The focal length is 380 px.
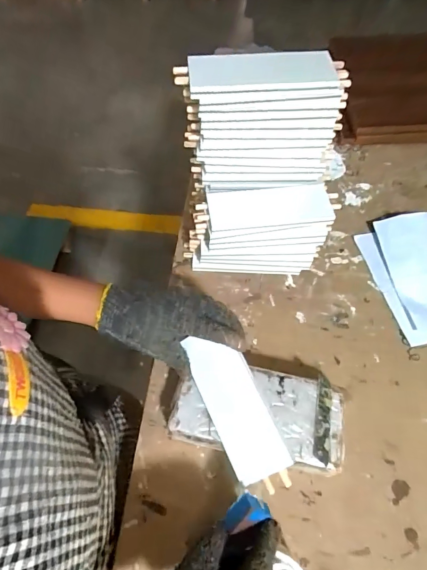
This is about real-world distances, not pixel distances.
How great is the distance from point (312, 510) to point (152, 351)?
27.4 centimetres

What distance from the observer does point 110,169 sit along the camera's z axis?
1.790m

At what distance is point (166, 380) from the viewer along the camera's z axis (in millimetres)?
531

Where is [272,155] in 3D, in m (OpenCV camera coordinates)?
(0.082, -0.181, 0.524)

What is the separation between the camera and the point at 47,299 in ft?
1.318

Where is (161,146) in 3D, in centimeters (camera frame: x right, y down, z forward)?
(-24.1, -64.4, 173.2)

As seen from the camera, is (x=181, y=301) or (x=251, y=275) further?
(x=251, y=275)

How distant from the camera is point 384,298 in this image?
23.57 inches

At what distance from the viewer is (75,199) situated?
1.742 meters

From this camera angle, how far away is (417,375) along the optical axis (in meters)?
0.545

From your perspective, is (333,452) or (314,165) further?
(314,165)

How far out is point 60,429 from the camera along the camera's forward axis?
0.289 meters

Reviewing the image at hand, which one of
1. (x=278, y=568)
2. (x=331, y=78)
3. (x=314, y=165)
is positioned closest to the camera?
(x=278, y=568)

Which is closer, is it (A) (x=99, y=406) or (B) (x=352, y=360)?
(A) (x=99, y=406)

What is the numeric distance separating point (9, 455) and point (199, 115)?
40.8 centimetres

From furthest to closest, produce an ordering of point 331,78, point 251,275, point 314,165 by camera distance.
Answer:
point 251,275
point 314,165
point 331,78

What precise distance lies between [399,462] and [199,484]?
25.7 cm

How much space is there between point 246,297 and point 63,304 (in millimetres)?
288

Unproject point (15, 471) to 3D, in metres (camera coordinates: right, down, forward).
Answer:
(-0.118, 0.111, 0.223)

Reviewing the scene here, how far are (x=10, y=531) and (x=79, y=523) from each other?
85 mm

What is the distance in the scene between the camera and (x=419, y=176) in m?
0.722

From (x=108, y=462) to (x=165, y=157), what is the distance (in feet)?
4.808

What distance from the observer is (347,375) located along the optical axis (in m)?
0.540
